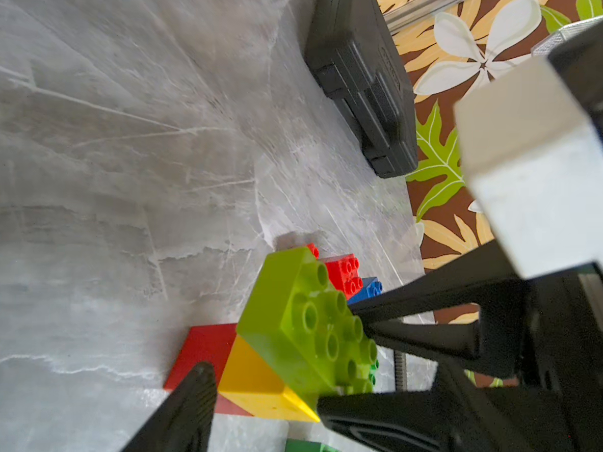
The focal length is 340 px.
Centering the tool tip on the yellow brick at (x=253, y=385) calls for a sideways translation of 2.9 centimetres to the left.
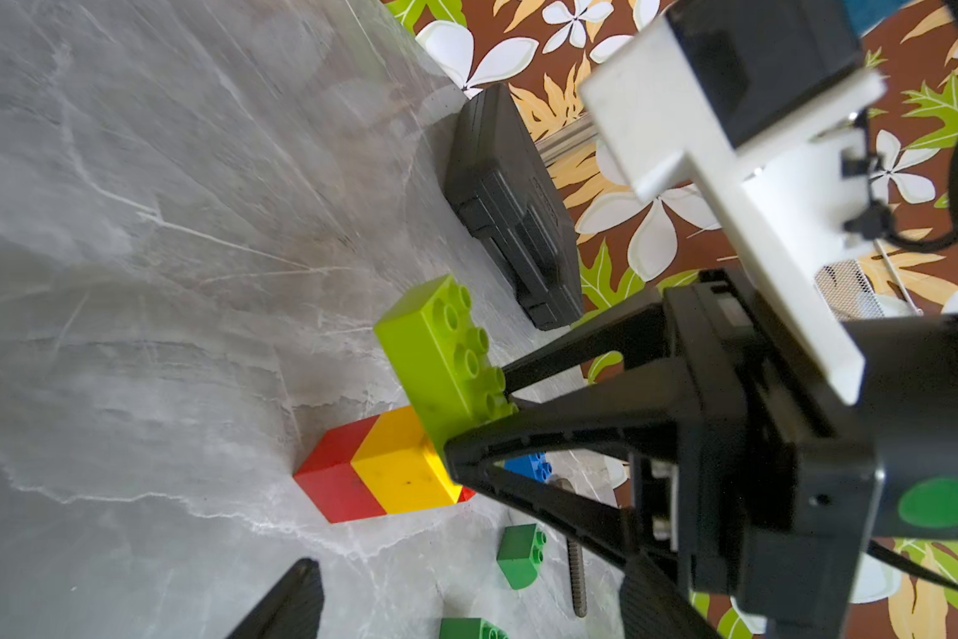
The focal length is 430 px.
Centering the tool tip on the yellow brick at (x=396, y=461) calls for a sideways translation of 3.1 centimetres to the left.
